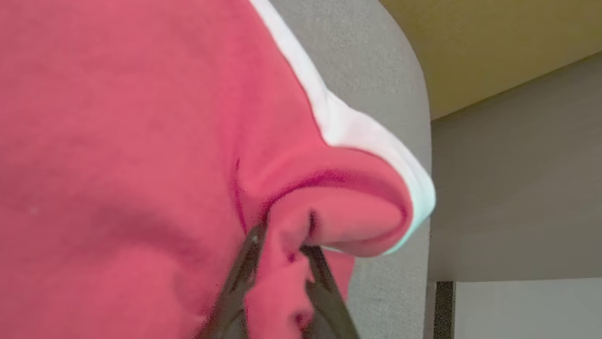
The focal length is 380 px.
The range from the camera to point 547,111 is 0.495 m.
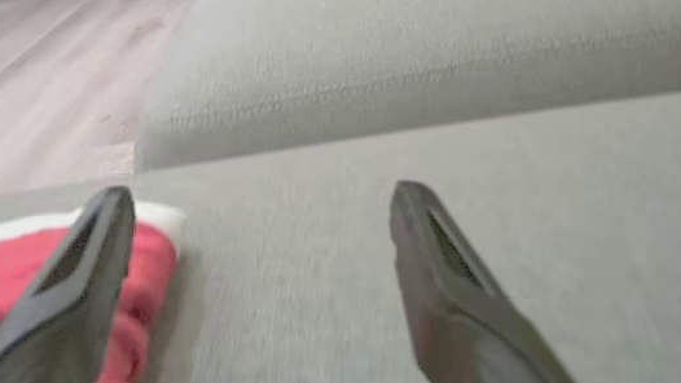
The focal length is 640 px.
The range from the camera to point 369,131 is 0.533 m.
